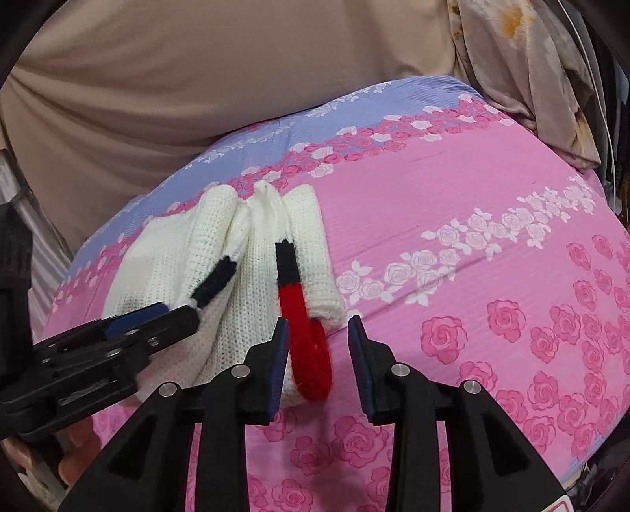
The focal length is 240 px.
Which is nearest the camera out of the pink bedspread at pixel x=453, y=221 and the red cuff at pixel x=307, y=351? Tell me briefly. Going with the red cuff.
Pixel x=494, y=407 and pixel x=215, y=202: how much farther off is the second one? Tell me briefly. About 16.3 cm further away.
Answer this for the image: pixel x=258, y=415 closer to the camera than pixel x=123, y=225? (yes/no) Yes
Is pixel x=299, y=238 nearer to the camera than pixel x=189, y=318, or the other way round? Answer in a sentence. Pixel x=189, y=318 is closer to the camera.
